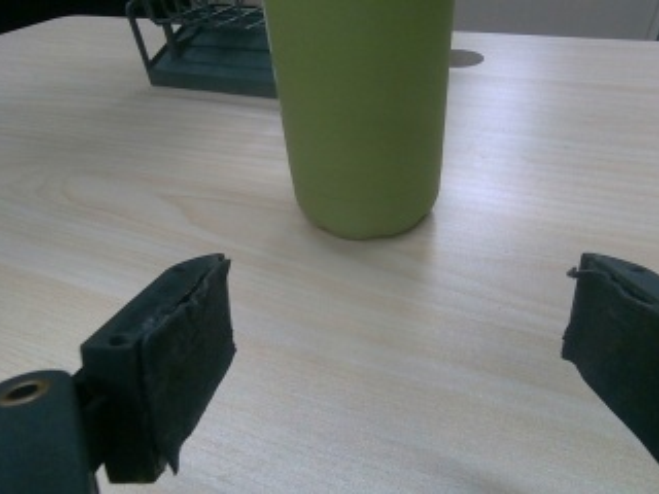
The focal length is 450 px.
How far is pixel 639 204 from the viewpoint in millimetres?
207

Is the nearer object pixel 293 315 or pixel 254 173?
pixel 293 315

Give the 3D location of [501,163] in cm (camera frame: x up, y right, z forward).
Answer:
(4.7, 9.7, 24.5)

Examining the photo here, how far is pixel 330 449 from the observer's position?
132 mm

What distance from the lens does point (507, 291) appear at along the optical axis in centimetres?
17.2

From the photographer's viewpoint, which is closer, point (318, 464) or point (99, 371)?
point (99, 371)

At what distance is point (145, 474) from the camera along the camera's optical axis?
0.226 feet

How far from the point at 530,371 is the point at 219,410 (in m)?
0.102

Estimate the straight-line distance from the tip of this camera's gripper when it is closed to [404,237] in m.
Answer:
0.093

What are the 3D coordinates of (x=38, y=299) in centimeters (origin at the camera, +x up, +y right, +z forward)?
(-2.2, -12.1, 19.3)

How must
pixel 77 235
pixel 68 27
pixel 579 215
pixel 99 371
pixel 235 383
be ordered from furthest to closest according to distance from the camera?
pixel 68 27 > pixel 77 235 > pixel 579 215 > pixel 235 383 > pixel 99 371

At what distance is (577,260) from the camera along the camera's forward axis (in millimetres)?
182

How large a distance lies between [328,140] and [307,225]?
0.054 meters

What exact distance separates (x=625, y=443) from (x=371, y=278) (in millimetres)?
101

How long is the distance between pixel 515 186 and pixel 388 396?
13.9cm

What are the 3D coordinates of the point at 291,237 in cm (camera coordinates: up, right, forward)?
(0.4, -1.7, 21.0)

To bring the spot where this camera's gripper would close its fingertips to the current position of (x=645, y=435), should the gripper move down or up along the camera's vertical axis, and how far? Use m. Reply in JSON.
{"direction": "down", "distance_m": 0.026}

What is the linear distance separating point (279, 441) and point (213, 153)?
19.5cm

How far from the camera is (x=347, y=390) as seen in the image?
146 mm

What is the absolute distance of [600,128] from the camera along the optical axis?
0.267m

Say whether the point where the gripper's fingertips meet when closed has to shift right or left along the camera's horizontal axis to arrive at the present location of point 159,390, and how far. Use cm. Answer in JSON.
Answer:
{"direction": "left", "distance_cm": 4.1}

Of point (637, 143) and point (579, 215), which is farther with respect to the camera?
point (637, 143)

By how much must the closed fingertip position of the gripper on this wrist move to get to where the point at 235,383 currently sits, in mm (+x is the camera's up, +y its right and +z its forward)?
(-39, -47, 40)

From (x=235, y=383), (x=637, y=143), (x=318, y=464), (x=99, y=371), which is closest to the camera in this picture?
(x=99, y=371)

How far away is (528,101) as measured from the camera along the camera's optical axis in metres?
0.304

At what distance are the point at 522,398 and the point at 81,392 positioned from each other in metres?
0.123

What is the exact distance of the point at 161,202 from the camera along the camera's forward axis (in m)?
0.243
